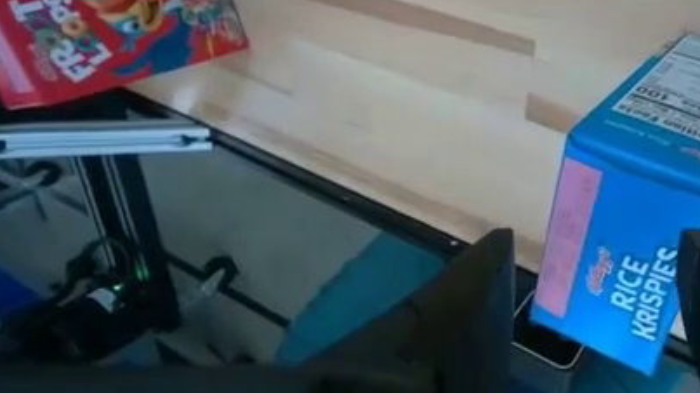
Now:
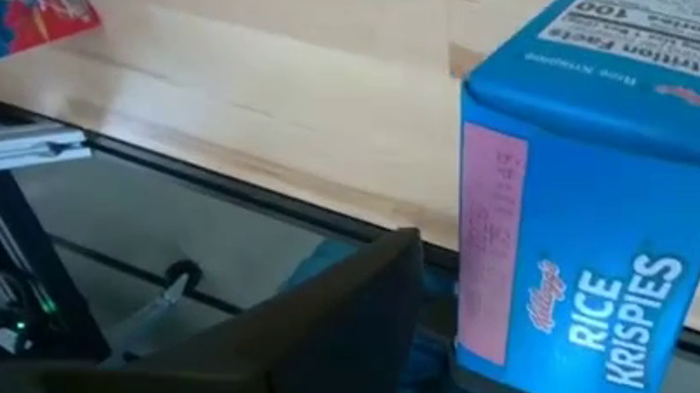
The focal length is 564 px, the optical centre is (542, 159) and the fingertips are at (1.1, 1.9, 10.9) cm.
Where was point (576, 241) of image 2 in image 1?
[623, 236]
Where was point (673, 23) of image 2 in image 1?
[697, 107]
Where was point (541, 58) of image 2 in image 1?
[613, 123]
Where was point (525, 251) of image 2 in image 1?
[590, 240]
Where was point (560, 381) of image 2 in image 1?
[600, 332]
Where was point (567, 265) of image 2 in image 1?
[616, 250]
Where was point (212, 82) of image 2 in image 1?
[327, 101]
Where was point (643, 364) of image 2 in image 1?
[656, 322]
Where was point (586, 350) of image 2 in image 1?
[620, 310]
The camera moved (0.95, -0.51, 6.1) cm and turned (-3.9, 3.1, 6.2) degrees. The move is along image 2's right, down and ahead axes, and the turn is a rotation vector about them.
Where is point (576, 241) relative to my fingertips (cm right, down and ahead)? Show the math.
Match in image 1: (623, 236)
Lens distortion: small
Corrected for the turn = (623, 236) rotated by (3.9, -3.1, -6.2) degrees = (597, 189)
Shift in y = 189 - 241 = -52 px
Pixels from centre = 189 - 159 = 30 px
Depth = (focal length * move down - pixels from centre * move ahead) / shift = (564 * (-0.51) - 30 * 6.1) / (-52) = (-287.64 - 183) / (-52) = -470.64 / (-52) = 9.1 cm
Right of the camera = (x - centre x) * depth / focal length = (576 - 542) * 9.1 / 564 = 0.5 cm
Down from the camera = (y - centre y) * depth / focal length = (241 - 159) * 9.1 / 564 = 1.3 cm
Offset = (right, down, depth) - fingertips = (0.5, 1.3, 9.1) - (1.1, 1.9, 10.9) = (-0.6, -0.6, -1.8) cm
Would closing now pinch that exact spot? maybe
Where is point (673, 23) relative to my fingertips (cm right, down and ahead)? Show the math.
Match in image 1: (697, 107)
Lens distortion: small
Corrected for the turn = (697, 107) rotated by (3.9, -3.1, -6.2) degrees = (657, 54)
Shift in y = 54 - 23 = 31 px
Pixels from centre = 54 - 159 = -105 px
Depth = (focal length * move down - pixels from centre * move ahead) / shift = (564 * (-0.51) - (-105) * 6.1) / 31 = (-287.64 - (-640.5)) / 31 = 352.86 / 31 = 11.4 cm
Right of the camera = (x - centre x) * depth / focal length = (673 - 542) * 11.4 / 564 = 2.6 cm
Down from the camera = (y - centre y) * depth / focal length = (23 - 159) * 11.4 / 564 = -2.7 cm
Offset = (right, down, depth) - fingertips = (2.6, -2.7, 11.4) - (1.1, 1.9, 10.9) = (1.5, -4.6, 0.5) cm
Would closing now pinch that exact spot? no
